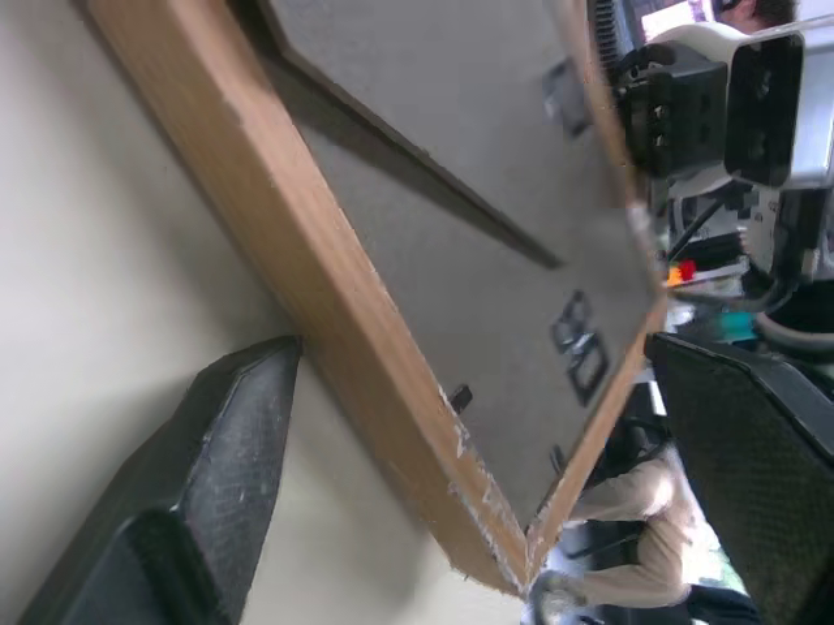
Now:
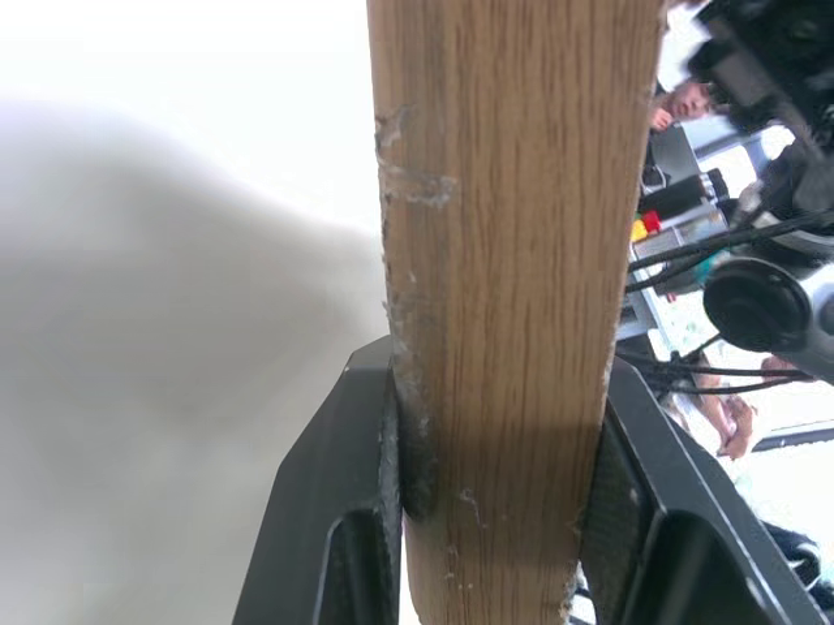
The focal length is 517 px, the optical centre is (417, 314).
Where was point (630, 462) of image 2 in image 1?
on the gripper
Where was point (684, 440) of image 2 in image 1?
on the gripper
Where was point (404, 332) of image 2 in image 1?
moved
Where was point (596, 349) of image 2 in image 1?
moved
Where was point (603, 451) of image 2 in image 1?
on the gripper
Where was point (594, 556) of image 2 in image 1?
on the gripper
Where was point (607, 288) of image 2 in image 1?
moved
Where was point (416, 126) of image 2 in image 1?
moved
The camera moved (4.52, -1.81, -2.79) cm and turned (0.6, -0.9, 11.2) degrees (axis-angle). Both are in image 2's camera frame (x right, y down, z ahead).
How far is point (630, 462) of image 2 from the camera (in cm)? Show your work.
In image 1: it moves with the camera, so can't triangulate
Depth by eye ≈ 6.0 cm
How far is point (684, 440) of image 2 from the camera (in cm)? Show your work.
In image 1: it moves with the camera, so can't triangulate
Depth by eye ≈ 6.2 cm
